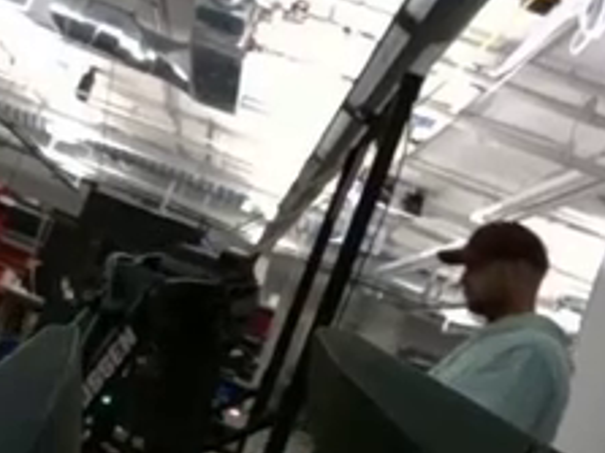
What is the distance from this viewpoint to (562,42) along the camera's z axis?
370.3 centimetres

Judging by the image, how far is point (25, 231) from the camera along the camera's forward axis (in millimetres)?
5277

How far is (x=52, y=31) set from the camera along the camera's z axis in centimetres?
516.4

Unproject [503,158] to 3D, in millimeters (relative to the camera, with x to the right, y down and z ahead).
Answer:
(1037, -363, 4986)

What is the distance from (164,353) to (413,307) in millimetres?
4903

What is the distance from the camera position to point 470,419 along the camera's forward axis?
84 mm

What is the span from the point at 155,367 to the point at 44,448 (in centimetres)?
63.4

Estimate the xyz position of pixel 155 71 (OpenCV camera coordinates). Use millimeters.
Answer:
(-901, -947, 5312)

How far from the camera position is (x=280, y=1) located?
13.813 feet

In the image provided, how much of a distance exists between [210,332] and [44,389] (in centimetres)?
59.9

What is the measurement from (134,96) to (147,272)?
5.052 meters

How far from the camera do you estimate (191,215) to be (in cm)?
562.7

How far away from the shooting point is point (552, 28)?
132.14 inches

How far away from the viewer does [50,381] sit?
0.278 ft

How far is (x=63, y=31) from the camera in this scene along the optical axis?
16.879 feet

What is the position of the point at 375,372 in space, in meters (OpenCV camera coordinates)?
(0.007, 0.015, 0.094)

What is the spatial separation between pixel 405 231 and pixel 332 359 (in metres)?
5.485
